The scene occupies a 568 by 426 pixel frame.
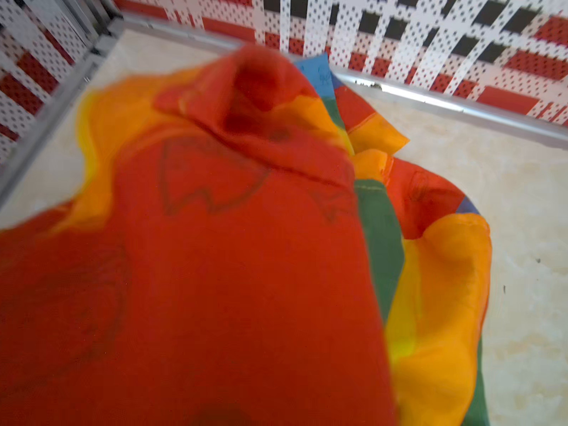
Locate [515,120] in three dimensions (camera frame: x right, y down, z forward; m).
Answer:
(0.294, -0.109, 0.279)

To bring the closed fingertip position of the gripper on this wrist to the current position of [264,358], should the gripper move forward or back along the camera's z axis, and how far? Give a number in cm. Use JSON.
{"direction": "back", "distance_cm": 1.7}

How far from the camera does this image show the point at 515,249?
0.688ft

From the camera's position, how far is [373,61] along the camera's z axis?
294mm

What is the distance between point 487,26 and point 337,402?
34.1cm

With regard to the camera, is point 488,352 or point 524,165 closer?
point 488,352

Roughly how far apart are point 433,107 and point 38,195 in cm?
41.2

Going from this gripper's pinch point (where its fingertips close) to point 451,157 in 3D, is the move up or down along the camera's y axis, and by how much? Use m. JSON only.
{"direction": "up", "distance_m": 0.105}

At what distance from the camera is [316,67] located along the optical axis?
249mm

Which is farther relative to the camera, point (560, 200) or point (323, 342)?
point (560, 200)

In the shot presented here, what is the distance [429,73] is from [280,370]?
1.148ft

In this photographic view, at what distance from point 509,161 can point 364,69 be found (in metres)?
0.197

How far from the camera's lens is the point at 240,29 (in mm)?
304

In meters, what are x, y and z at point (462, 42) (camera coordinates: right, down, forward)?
(0.198, -0.176, 0.248)

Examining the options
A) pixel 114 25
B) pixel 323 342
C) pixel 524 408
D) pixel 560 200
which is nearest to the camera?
pixel 323 342

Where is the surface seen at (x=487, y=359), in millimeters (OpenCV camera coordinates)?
(164, 110, 181)

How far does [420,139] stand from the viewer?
247mm

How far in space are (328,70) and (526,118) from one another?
0.266 metres

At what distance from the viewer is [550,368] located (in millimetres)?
179

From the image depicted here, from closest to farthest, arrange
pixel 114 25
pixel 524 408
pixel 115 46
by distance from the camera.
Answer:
pixel 524 408
pixel 115 46
pixel 114 25

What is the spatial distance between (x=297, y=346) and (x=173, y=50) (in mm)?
318

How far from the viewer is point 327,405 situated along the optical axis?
0.205ft

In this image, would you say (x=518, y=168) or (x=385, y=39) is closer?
(x=518, y=168)

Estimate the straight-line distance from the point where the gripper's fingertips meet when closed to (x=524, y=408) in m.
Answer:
0.215

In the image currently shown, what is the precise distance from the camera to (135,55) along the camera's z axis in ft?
0.902

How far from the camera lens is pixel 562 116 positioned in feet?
0.914

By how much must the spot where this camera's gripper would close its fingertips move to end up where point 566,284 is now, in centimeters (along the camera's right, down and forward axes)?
(25.3, 1.2, 10.5)
